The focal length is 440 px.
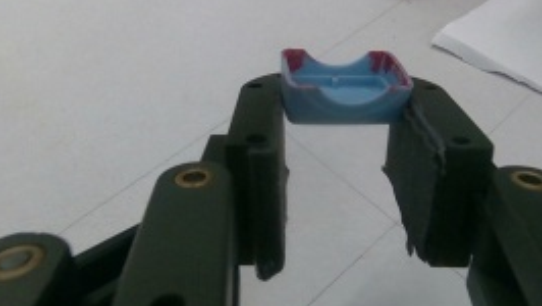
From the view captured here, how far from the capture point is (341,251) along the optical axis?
16.1cm

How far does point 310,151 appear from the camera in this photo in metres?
0.192

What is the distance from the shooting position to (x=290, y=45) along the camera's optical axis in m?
0.240

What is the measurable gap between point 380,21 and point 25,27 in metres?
0.222

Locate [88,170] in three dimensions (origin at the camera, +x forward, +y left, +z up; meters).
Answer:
(0.207, 0.082, -0.008)

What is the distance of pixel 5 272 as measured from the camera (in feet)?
0.195

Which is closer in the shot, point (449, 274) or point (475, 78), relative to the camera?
point (449, 274)

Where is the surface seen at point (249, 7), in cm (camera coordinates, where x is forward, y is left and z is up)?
(26.8, 1.2, 8.7)

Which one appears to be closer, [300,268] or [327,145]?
[300,268]

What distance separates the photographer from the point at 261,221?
8.1 centimetres

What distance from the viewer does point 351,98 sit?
81mm

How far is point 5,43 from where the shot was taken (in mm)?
284

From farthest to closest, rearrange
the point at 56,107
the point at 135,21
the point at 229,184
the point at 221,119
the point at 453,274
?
the point at 135,21
the point at 56,107
the point at 221,119
the point at 453,274
the point at 229,184

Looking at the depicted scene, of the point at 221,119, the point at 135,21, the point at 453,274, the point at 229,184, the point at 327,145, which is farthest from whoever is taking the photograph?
the point at 135,21

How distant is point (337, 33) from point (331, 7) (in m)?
0.025

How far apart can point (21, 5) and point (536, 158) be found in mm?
325

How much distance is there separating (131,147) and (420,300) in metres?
0.143

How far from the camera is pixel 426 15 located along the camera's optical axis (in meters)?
0.237

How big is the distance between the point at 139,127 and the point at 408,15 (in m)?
0.154

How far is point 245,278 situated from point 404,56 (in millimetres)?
135

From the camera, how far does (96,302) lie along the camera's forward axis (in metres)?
0.067

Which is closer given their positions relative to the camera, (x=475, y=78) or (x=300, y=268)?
(x=300, y=268)

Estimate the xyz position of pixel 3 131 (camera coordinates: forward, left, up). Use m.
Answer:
(0.233, 0.134, 0.011)
